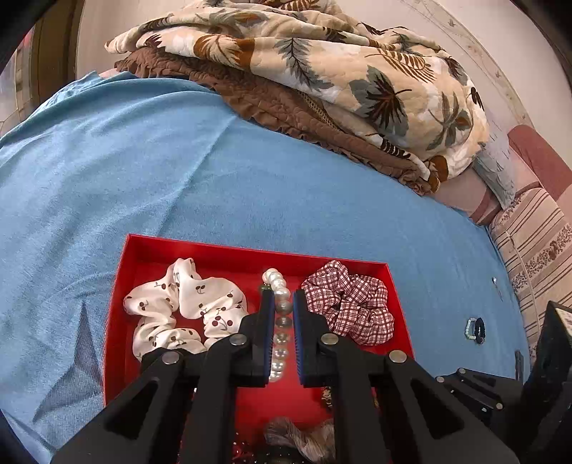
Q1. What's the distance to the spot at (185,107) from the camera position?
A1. 29.1 cm.

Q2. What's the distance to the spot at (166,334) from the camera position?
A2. 10.5 cm.

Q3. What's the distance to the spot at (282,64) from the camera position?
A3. 27.2 cm.

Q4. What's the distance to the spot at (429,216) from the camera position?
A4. 40.3 cm.

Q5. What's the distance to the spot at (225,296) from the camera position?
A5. 13.3 cm.

